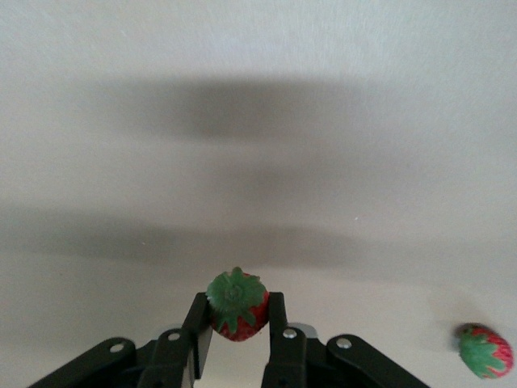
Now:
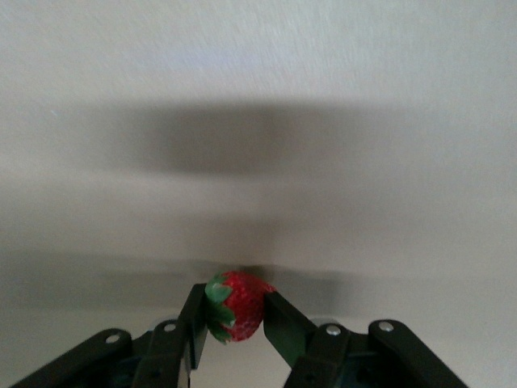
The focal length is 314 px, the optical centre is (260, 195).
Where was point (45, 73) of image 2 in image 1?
[363, 190]
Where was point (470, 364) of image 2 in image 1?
out of view
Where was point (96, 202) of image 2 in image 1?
[372, 270]
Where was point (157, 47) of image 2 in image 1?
[450, 177]
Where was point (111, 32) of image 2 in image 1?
[419, 168]
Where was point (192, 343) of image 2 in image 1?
on the gripper
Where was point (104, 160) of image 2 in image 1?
[388, 244]
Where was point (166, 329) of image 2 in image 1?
on the gripper
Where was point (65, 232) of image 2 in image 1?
[342, 288]
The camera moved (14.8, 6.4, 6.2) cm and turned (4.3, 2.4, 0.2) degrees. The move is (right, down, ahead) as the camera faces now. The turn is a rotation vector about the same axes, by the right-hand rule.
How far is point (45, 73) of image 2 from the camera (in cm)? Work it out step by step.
Same point in image 1: (363, 190)
Lens distortion: small
With the camera's turn undone = (363, 190) rotated by (-4.3, -2.4, -0.2) degrees = (349, 213)
Parallax in x = 349 - 45 = 304 px
Pixels from centre = 349 - 260 = 89 px
Depth = (focal length × move right - pixels from centre × move ahead) / parallax = (314 × 14.8 - 89 × 6.2) / 304 = (4647.2 - 551.8) / 304 = 4095.4 / 304 = 13.5 cm
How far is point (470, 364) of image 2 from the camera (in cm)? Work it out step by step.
Same point in image 1: out of view, so can't triangulate
Estimated depth ≈ 16.8 cm
